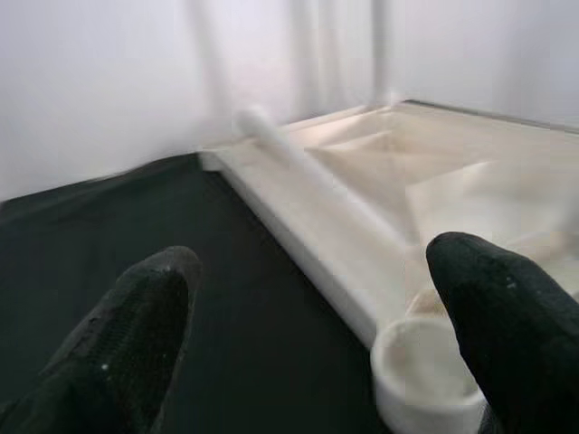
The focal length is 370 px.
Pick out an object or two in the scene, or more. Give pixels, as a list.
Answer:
- empty round socket [421,367]

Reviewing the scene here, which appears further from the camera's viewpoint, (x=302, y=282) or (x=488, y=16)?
(x=488, y=16)

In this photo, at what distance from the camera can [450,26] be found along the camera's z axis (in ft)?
2.371

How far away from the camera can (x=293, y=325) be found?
0.261 m

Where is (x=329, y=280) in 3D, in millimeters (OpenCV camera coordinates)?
(26, 45, 261)

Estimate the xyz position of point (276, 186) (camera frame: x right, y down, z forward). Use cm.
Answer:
(-1.9, -3.2, 40.1)

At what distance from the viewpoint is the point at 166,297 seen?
0.249 ft

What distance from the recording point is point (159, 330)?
72 mm

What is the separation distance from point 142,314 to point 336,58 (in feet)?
2.224

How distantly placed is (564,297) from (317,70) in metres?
0.660

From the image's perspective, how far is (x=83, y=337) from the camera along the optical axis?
61 millimetres

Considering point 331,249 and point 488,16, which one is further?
point 488,16

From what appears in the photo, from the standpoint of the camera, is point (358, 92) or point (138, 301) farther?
point (358, 92)

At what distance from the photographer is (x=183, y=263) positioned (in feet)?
0.285

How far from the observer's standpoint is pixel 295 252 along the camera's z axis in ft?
1.015

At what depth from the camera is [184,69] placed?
1.896ft

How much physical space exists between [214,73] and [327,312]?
18.68 inches

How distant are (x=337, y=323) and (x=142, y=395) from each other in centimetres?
20.4
